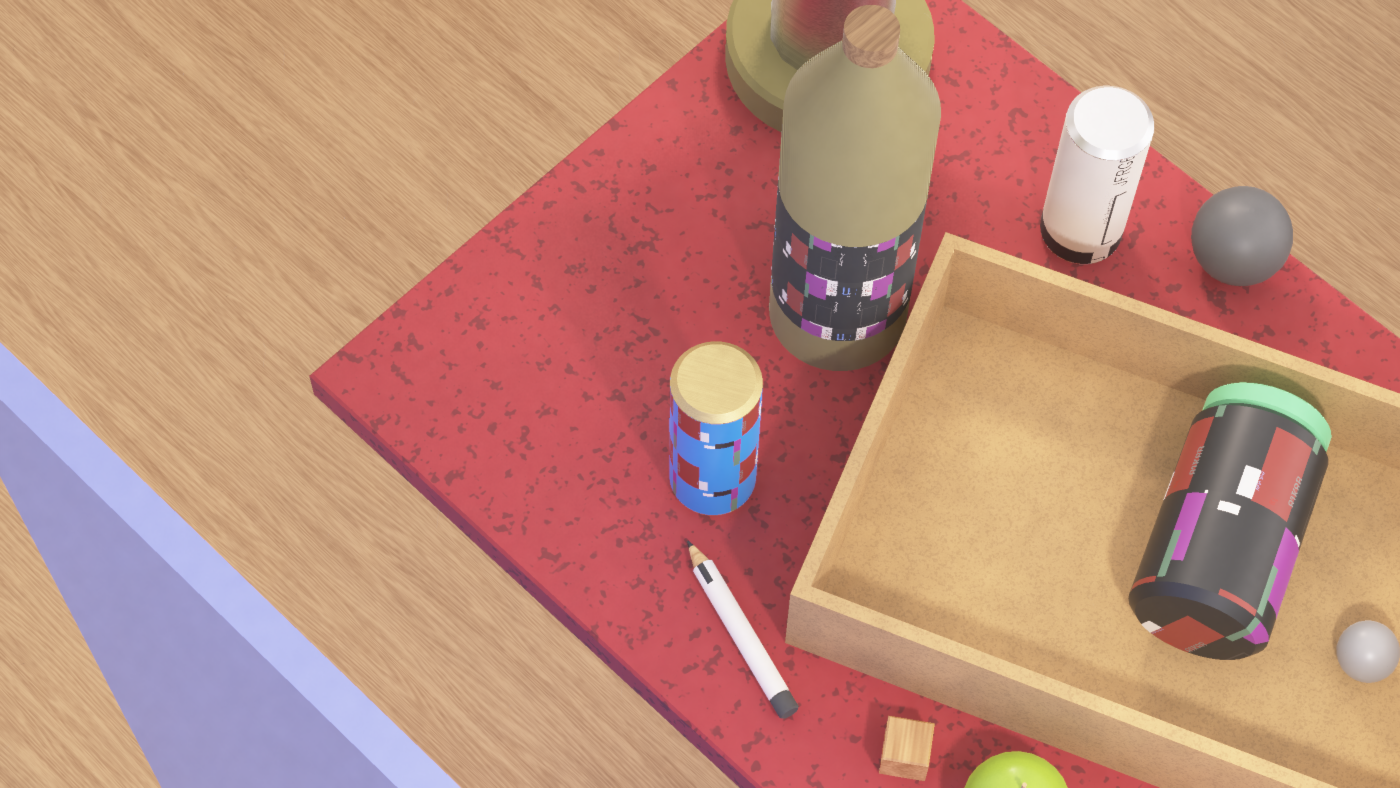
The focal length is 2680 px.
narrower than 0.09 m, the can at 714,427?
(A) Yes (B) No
A
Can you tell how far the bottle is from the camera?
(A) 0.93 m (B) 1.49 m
B
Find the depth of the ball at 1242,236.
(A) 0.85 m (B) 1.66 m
B
